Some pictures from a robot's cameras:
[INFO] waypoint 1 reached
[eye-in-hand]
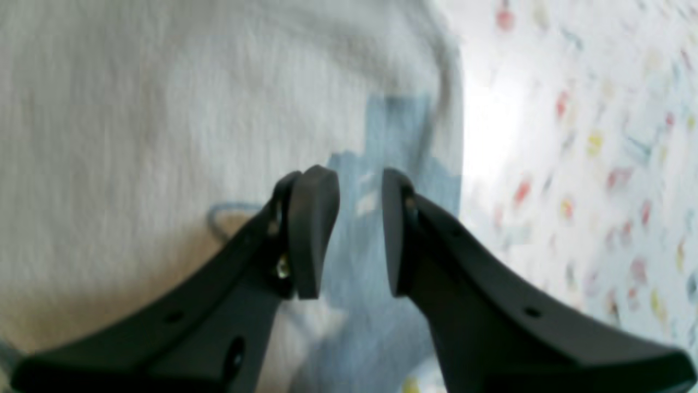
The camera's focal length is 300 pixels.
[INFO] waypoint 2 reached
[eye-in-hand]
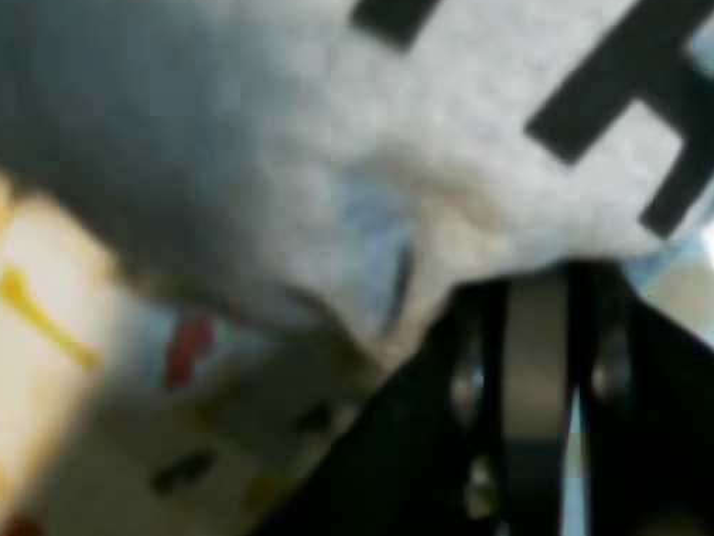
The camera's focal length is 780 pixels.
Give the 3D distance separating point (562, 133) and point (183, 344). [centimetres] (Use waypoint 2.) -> 8.2
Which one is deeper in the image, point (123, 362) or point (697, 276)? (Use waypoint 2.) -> point (123, 362)
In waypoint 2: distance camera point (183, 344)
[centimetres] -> 15.4
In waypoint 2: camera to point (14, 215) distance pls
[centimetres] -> 17.4
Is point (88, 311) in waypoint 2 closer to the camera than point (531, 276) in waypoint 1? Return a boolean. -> true
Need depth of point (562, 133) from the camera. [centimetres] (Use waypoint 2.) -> 10.6
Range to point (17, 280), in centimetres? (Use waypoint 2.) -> 17.3
